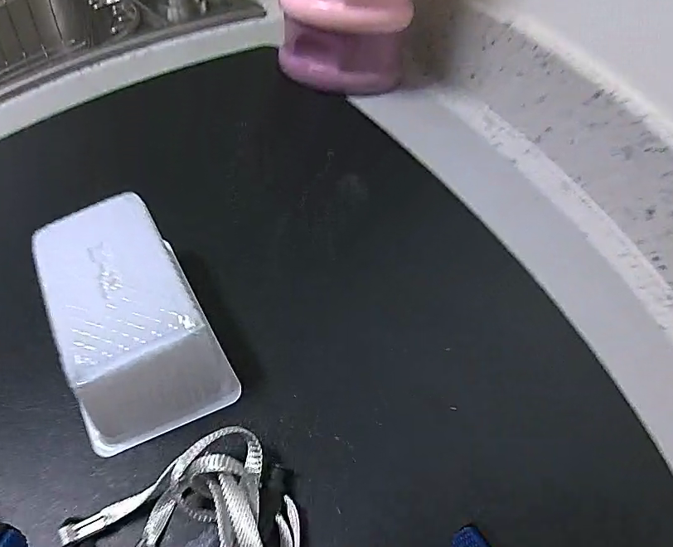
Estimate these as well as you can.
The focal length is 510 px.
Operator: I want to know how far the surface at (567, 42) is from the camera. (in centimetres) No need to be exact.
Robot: Approx. 23 cm.
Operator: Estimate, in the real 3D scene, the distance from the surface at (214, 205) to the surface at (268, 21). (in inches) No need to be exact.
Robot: Approx. 8 in.
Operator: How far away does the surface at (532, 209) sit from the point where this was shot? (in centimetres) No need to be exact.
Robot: Approx. 24 cm.
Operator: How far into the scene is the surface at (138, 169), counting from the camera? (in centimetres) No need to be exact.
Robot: Approx. 23 cm.
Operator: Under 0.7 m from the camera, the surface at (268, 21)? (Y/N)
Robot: Y.
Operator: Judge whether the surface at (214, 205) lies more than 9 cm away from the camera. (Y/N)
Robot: Y.
